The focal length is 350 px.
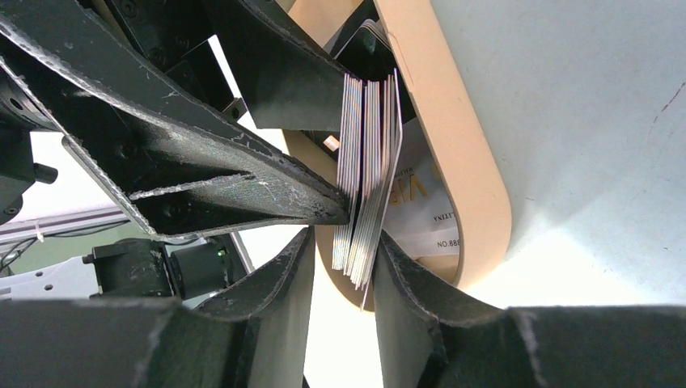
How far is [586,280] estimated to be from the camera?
133 mm

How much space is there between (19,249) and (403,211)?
754mm

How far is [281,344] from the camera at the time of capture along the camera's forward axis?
69mm

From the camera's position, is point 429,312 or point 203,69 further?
point 203,69

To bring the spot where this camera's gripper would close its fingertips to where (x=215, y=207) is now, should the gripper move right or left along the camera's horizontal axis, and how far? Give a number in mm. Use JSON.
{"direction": "left", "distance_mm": 51}

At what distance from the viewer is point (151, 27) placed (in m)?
0.135

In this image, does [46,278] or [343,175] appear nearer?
[343,175]

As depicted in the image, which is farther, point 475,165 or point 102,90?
point 475,165

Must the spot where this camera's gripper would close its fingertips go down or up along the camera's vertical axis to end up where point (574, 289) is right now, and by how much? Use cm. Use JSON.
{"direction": "down", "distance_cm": 2.1}

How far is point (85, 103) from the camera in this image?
111 millimetres

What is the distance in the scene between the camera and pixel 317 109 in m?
0.169

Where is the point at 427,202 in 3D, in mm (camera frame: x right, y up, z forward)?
(41, -4, 175)

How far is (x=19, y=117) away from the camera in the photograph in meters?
0.174

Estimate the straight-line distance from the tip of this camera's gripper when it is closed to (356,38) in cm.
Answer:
8.4

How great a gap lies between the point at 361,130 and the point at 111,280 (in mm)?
355

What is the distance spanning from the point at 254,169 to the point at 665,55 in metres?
0.133

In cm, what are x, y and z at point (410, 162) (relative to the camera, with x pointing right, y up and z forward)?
(3.3, 1.7, 18.1)

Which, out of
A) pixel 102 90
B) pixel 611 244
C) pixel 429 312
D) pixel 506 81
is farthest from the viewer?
pixel 506 81

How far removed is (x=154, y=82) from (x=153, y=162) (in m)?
0.038

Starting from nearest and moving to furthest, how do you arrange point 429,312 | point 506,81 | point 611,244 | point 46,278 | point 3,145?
point 429,312
point 611,244
point 506,81
point 3,145
point 46,278

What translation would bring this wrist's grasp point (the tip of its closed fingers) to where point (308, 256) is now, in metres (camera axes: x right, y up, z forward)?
(-0.011, -0.004, -0.032)

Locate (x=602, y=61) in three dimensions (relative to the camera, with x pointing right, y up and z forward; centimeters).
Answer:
(8.7, 4.5, 11.8)

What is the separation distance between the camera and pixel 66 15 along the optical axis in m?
0.096

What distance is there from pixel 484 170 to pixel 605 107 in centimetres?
4.4

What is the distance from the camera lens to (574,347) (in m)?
0.030

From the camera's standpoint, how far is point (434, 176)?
17.1 centimetres
